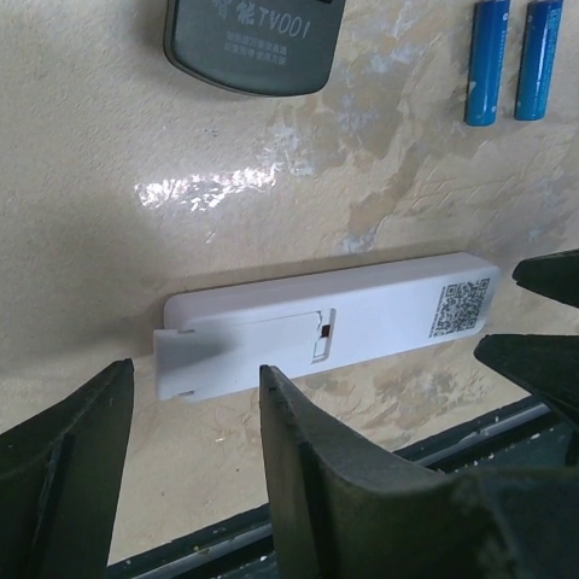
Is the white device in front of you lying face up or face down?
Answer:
Face down
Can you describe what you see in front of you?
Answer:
A white remote lies back side up on a shiny beige, mottled surface, with a QR code near one end and a loose-looking battery cover at the other. Part of a dark remote and two blue batteries are near the top of the view. Dark gripper fingers reach in from the bottom and the right side.
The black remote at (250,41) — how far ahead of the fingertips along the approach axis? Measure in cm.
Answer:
Approx. 4.5 centimeters
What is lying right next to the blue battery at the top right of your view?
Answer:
Another blue battery
